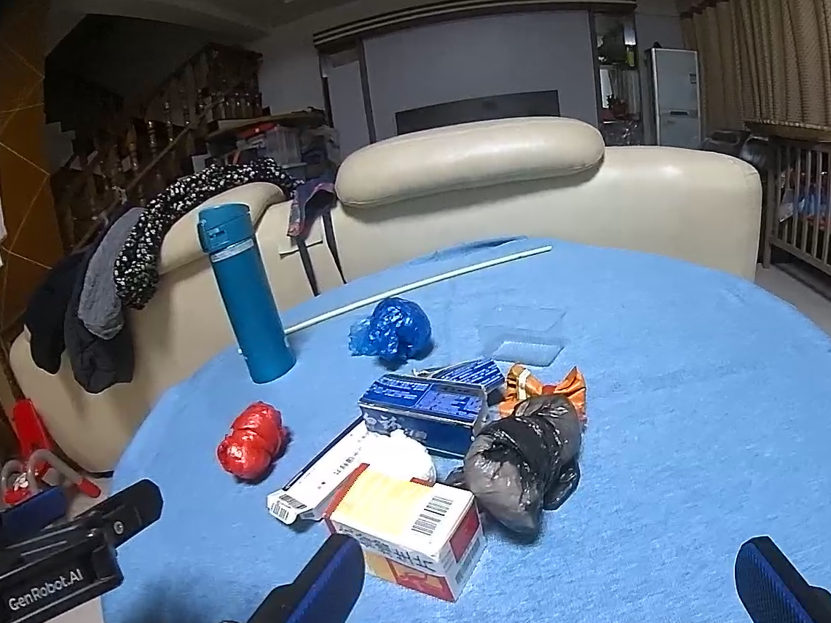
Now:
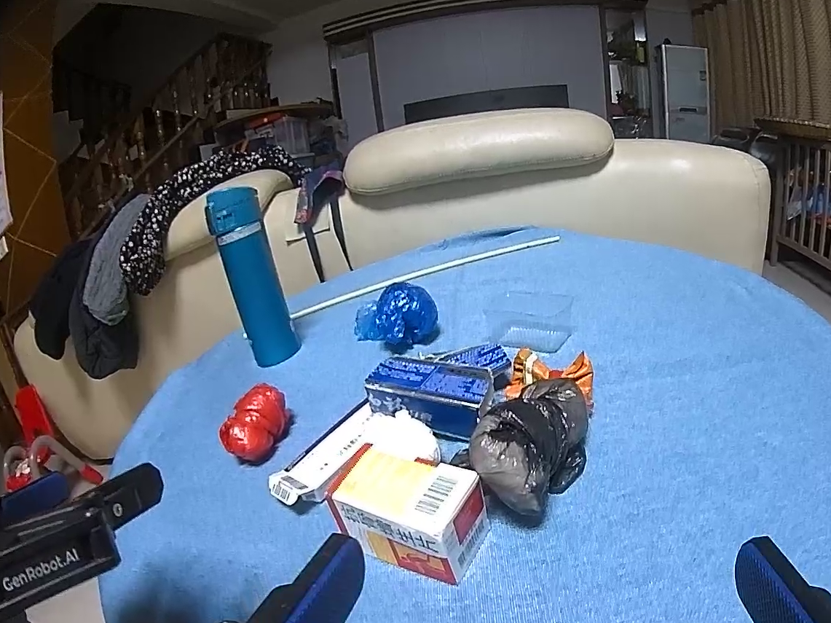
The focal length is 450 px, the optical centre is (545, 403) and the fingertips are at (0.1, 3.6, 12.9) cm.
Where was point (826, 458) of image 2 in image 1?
[818, 467]
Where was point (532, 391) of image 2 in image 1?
[525, 408]
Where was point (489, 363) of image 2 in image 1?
[483, 379]
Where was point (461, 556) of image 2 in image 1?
[458, 574]
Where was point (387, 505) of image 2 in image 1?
[384, 526]
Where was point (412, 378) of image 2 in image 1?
[406, 396]
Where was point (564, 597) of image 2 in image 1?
[560, 613]
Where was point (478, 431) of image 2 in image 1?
[472, 451]
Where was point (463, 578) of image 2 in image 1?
[460, 595]
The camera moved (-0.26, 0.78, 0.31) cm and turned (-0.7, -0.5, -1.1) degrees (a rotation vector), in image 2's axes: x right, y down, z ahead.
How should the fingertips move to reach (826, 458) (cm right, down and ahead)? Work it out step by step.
Same point in image 1: (818, 467)
Lens distortion: too large to triangulate
Estimated depth ~ 28.7 cm
Right of the camera ~ 21.0 cm
Down from the camera ~ 4.1 cm
Offset = (right, down, depth) - fingertips = (21.0, 4.1, 28.7) - (0.1, 3.6, 12.9) = (20.9, 0.5, 15.8) cm
Between the fingers? no
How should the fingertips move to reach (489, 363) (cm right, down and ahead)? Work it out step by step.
Same point in image 1: (483, 379)
Lens distortion: small
With the camera's turn undone = (483, 379) rotated by (0.7, 0.5, 1.1) degrees = (487, 372)
Disparity in y = 372 - 363 = 9 px, too small to triangulate
Estimated depth ~ 36.9 cm
Right of the camera = (x - centre x) * depth / focal length = (489 - 545) * 36.9 / 450 = -4.6 cm
Down from the camera = (y - centre y) * depth / focal length = (363 - 403) * 36.9 / 450 = -3.3 cm
Offset = (right, down, depth) - fingertips = (-4.6, -3.3, 36.9) - (0.1, 3.6, 12.9) = (-4.7, -6.9, 24.0) cm
Between the fingers? no
